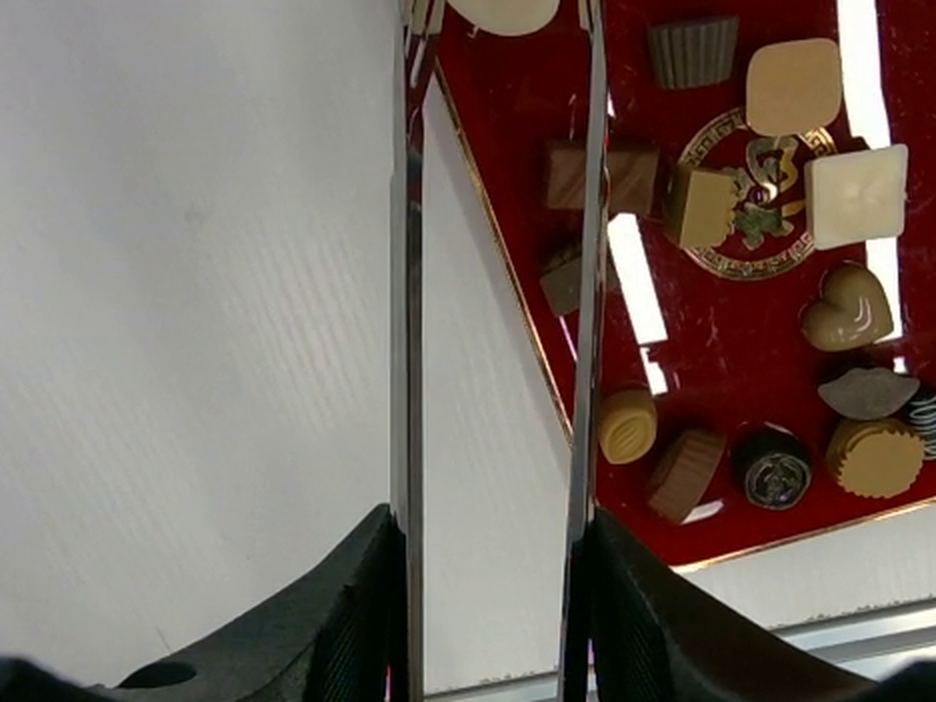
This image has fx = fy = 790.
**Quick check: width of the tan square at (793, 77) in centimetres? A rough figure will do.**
3 centimetres.

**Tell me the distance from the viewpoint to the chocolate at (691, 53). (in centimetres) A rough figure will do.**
22 centimetres.

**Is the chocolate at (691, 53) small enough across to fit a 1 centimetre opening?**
No.

